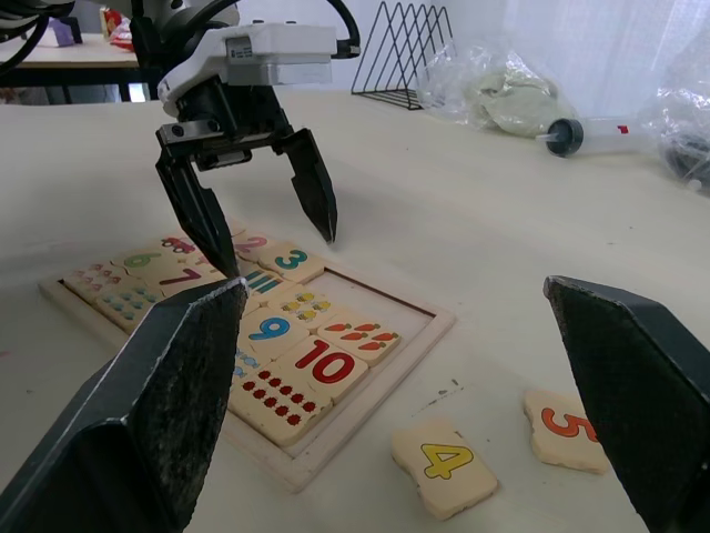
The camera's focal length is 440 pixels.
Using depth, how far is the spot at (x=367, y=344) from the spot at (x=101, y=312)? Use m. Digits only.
0.141
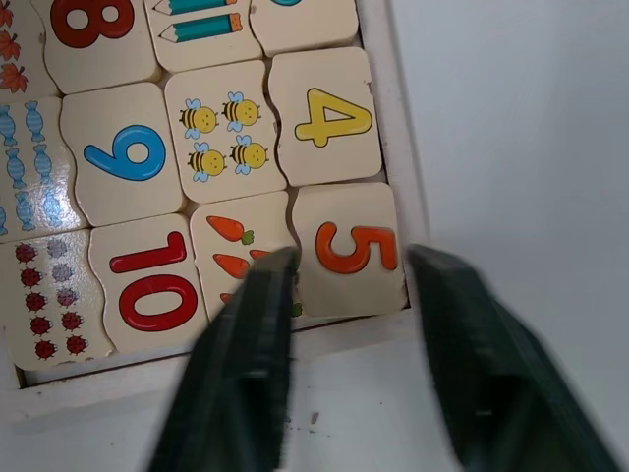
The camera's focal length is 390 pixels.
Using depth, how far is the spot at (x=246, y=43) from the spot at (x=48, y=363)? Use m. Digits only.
0.106
